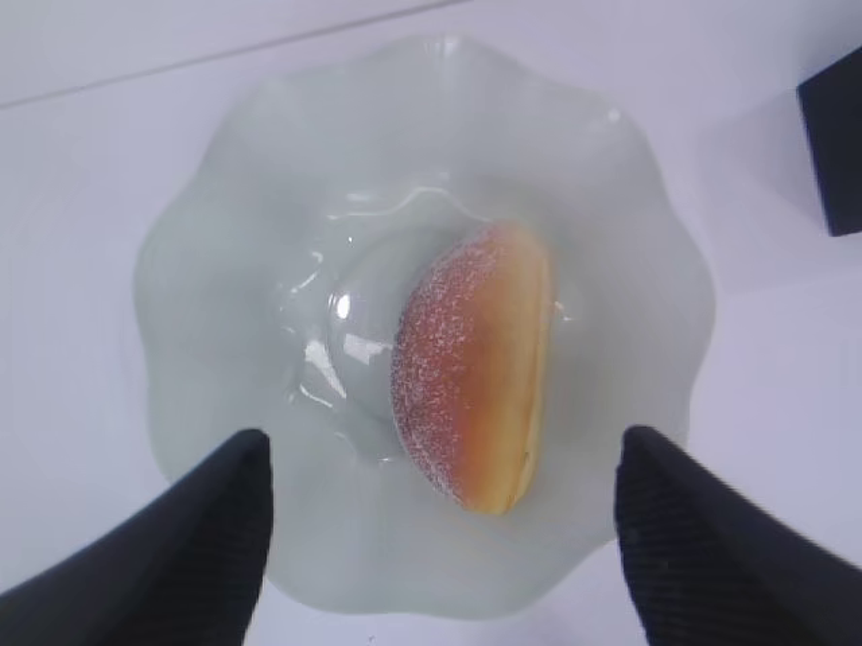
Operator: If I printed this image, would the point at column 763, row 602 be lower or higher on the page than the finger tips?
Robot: Lower
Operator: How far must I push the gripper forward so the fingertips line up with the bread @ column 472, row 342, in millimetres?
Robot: 118 millimetres
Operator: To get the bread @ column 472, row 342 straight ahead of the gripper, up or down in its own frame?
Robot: Down
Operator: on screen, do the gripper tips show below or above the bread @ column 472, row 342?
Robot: Below
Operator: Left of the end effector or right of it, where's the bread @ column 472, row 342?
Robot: Right
